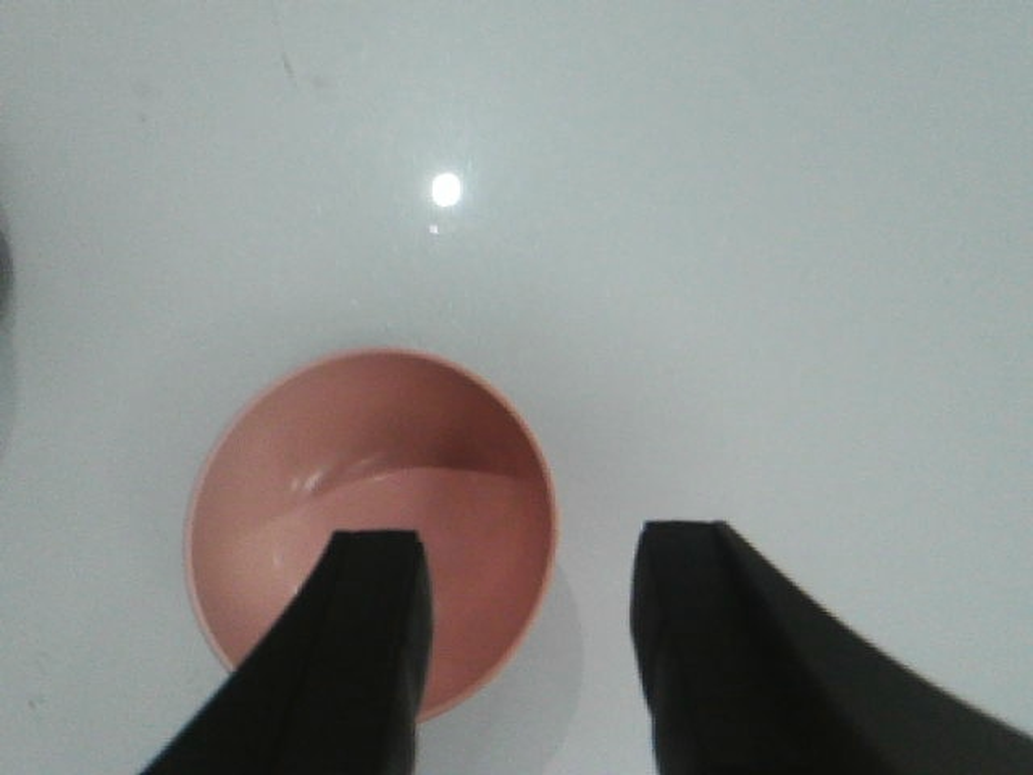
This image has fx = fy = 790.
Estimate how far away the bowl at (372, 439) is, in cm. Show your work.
True span ~ 13.6 cm
Edges: (200, 475), (549, 570)
Span in the image = sqrt((549 - 200)**2 + (570 - 475)**2) = 362 px
Distance from the camera = focal length * true span / span in the image = 790 * 13.6 / 362 = 29.7 cm
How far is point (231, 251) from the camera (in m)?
0.394
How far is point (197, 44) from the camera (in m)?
0.433
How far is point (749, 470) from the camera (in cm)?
35.4
